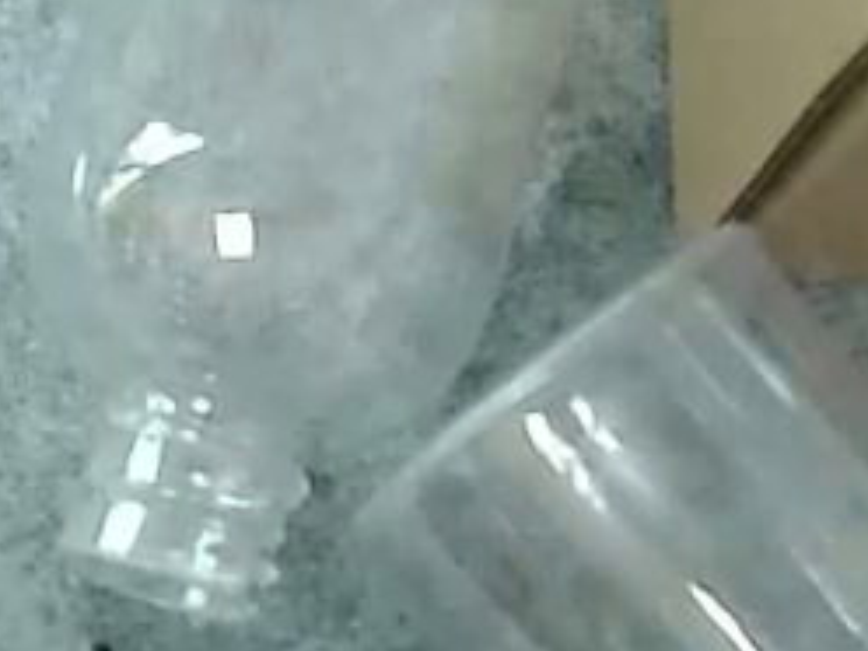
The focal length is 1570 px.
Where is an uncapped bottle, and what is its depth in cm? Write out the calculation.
Pixel: (288, 131)
Edges: (83, 46), (526, 174)
Span in pixels = √((526 − 83)² + (174 − 46)²) = 461 px
Real span ≈ 5.0 cm
Depth = focal length × real span / span in pixels = 1570 × 5.0 / 461 = 17.0 cm
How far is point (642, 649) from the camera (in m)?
0.152
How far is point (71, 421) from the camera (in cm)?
16.1
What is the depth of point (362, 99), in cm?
16.6
